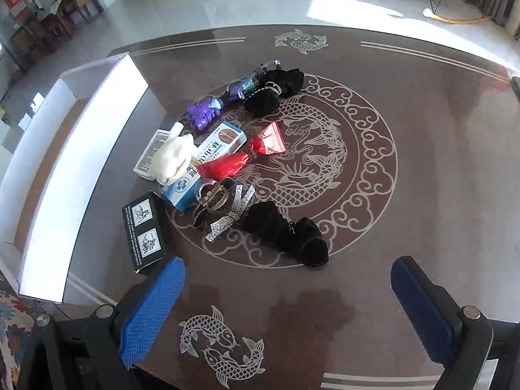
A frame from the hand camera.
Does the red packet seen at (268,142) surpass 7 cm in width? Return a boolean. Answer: False
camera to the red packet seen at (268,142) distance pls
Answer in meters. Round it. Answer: 0.34
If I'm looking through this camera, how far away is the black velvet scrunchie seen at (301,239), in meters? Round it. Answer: 0.26
